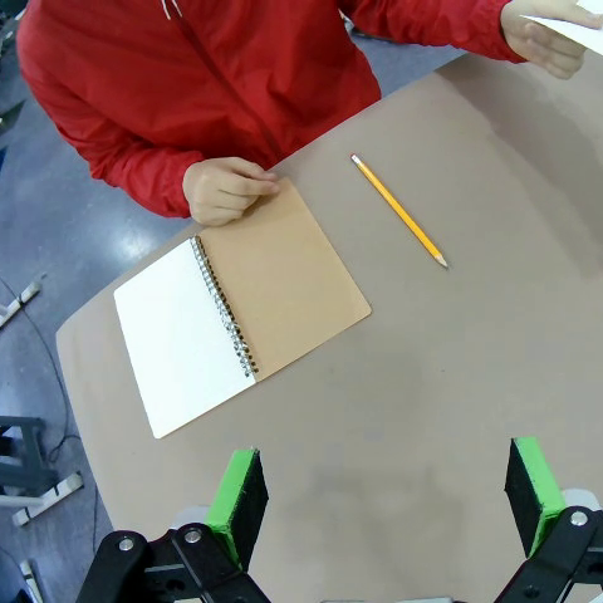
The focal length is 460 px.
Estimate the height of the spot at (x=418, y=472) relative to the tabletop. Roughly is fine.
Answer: 0 mm
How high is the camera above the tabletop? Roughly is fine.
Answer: 430 mm
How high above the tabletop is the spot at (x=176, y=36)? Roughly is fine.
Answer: 167 mm
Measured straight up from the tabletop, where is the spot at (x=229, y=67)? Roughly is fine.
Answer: 90 mm
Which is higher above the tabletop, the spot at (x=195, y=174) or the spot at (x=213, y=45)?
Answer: The spot at (x=213, y=45)
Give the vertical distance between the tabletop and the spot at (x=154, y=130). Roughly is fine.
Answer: 76 mm
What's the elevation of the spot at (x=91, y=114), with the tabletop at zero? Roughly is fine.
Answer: 134 mm
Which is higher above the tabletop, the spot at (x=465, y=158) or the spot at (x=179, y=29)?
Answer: The spot at (x=179, y=29)
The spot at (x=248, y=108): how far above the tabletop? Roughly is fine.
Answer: 27 mm
